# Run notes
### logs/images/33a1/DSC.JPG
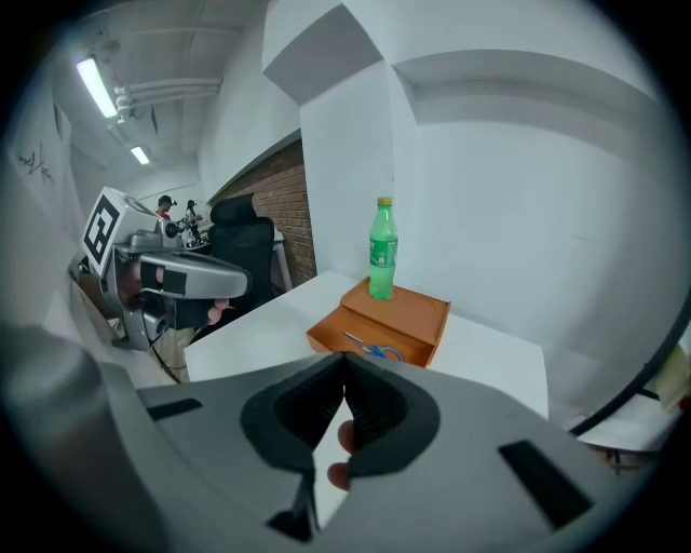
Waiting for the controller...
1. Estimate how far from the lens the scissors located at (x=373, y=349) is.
33.4cm
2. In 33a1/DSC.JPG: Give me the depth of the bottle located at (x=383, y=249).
32.9cm
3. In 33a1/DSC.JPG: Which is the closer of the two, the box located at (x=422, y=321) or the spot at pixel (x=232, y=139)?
The box located at (x=422, y=321)
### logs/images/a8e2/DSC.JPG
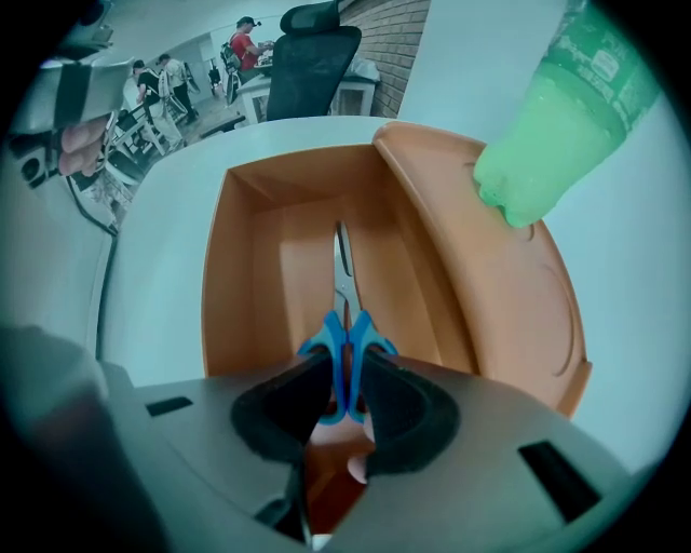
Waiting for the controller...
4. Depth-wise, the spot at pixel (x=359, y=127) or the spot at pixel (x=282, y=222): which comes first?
The spot at pixel (x=282, y=222)
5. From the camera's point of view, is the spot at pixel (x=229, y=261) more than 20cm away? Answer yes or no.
No
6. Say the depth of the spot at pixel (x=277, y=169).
10.9cm
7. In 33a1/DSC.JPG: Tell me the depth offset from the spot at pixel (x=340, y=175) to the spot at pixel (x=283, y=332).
-9.6cm
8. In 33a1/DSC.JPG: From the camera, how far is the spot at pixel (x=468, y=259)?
49.1cm
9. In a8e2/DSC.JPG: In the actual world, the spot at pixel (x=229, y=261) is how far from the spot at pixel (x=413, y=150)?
15.3cm
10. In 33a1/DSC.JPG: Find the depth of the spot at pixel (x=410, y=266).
64.1cm
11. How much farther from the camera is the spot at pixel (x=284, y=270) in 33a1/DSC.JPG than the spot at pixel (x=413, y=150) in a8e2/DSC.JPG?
134.5cm
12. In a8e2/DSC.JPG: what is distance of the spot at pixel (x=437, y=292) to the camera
9.4cm
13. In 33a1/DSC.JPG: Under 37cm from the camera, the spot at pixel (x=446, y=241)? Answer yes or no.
No
